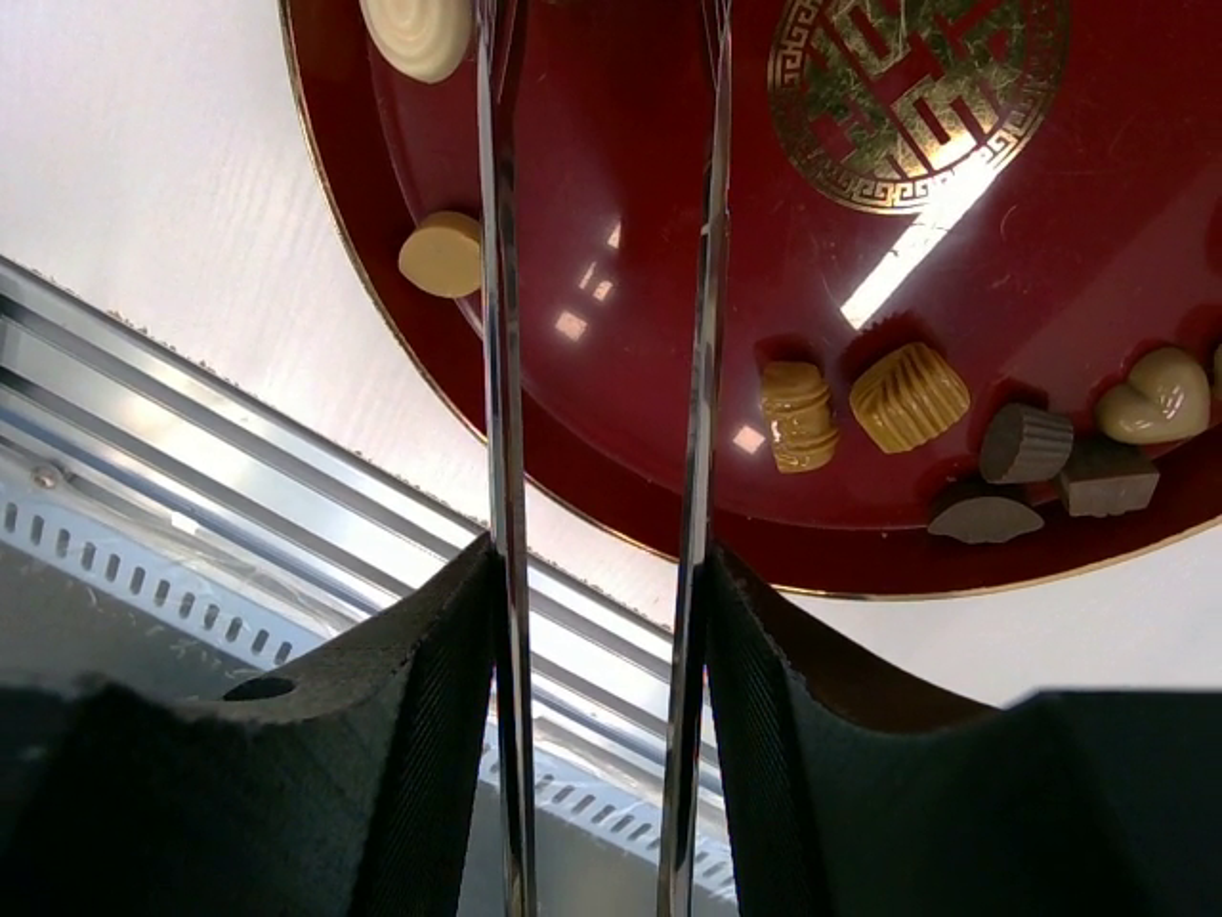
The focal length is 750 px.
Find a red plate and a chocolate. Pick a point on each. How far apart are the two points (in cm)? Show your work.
Red plate: at (982, 180), depth ~ 19.2 cm
Chocolate: at (1028, 440), depth ~ 20.9 cm
Offset in the image plane ~ 7.0 cm
Depth offset = 20.9 - 19.2 = 1.7 cm
Straight-line distance = sqrt(offset in the image plane**2 + depth offset**2) = sqrt(7.0**2 + 1.7**2) = 7.2 cm
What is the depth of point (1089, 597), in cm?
25.8
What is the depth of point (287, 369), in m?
0.253
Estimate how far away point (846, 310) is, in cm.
21.4
